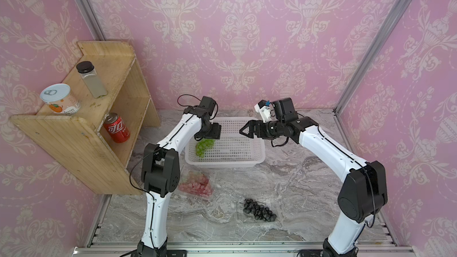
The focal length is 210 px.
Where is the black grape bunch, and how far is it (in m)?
(260, 212), 0.835 m
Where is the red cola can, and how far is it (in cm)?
(119, 133), 77.4 cm
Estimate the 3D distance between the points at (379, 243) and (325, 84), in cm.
75.0
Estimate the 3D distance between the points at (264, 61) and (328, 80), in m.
0.366
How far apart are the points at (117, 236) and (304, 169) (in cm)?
83.4
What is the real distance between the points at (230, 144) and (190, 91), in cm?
36.5
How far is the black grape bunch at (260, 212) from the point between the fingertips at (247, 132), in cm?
31.8
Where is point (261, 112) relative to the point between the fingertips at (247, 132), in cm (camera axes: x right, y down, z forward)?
4.8, -7.7, -6.0
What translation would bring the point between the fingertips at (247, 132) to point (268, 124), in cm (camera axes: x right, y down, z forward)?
6.6, -3.2, -9.7
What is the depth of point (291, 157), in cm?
103.0
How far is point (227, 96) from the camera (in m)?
1.180
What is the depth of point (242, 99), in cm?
119.4
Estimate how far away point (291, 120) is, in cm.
69.2
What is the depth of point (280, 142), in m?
1.088
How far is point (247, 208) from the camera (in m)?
0.848
